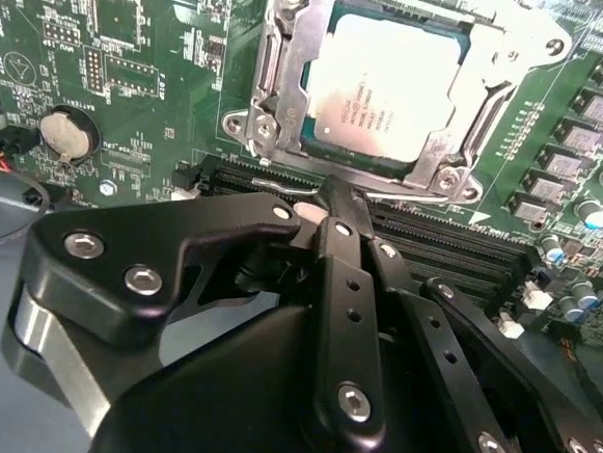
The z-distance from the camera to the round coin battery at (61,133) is 16.6 cm.
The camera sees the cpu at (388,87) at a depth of 13.3 cm.
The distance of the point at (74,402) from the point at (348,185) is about 11.4 cm.
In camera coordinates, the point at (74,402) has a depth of 6.7 cm.
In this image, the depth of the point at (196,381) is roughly 6.3 cm.
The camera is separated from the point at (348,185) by 15.7 cm.
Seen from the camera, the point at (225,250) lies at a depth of 9.6 cm.
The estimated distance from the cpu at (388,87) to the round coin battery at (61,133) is 12.9 cm.
